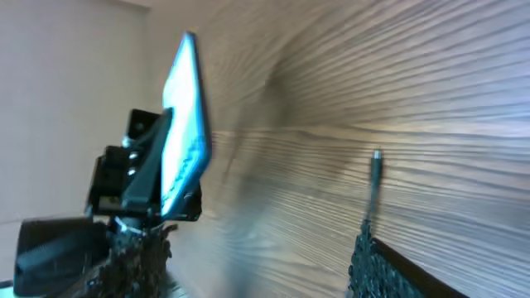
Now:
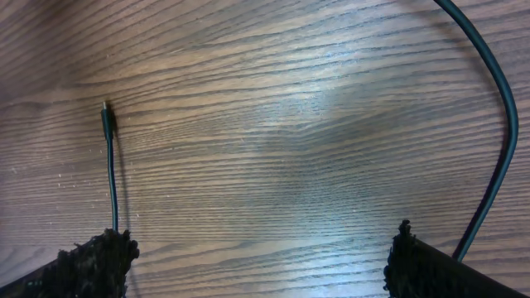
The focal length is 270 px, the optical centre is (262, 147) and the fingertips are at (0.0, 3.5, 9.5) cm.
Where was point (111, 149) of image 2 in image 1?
[374, 196]
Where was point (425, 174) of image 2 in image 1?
out of view
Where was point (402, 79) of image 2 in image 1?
out of view
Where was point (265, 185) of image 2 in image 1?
out of view
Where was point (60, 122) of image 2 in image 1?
[325, 154]
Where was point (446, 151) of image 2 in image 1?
out of view
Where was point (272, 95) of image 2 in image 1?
out of view
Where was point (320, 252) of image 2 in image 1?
out of view
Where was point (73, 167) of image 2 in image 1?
[324, 195]
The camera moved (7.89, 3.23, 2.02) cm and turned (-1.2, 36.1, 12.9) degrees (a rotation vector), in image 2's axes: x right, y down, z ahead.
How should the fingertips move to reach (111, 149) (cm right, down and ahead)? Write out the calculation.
Same point in image 1: (374, 196)
Lens distortion: small
With the camera's turn undone = (374, 196) rotated by (1.2, -36.1, -12.9) degrees = (205, 182)
Shift in x = 205 - 111 = 94 px
Pixels from centre = 205 - 262 = -57 px
Depth = (focal length · move right - pixels from centre · move ahead) / shift = (270 · 7.89 - (-57) · 2.02) / 94 = (2130.3 - (-115.14)) / 94 = 2245.44 / 94 = 23.9 cm
Right of the camera ≈ -13.6 cm
Down from the camera ≈ 0.2 cm
From the fingertips = (right, down, depth) - fingertips = (-13.6, 0.2, 23.9) - (0.0, 3.5, 9.5) = (-13.6, -3.3, 14.4) cm
If I closed now, would that point be between the fingertips? no
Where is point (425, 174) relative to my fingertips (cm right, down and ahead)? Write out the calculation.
Same point in image 1: out of view, so can't triangulate
Depth ≈ 17.8 cm
Right of the camera = (x - centre x) · depth / focal length = (425 - 262) · 17.8 / 270 = 10.7 cm
Down from the camera = (y - centre y) · depth / focal length = (174 - 147) · 17.8 / 270 = 1.8 cm
From the fingertips = (right, down, depth) - fingertips = (10.7, 1.8, 17.8) - (0.0, 3.5, 9.5) = (10.7, -1.7, 8.3) cm
If I closed now, would that point be between the fingertips? no
